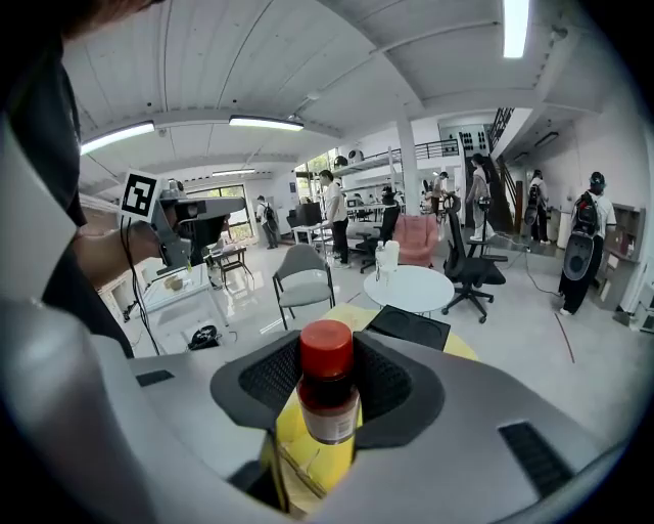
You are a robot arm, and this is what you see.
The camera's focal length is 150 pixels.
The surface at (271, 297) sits 238.1 cm from the camera.
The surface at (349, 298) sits 192.5 cm from the camera.
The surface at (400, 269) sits 99.2 cm from the camera.
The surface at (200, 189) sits 425.9 cm from the camera.
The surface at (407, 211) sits 268.7 cm from the camera.
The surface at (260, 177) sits 500.9 cm from the camera.
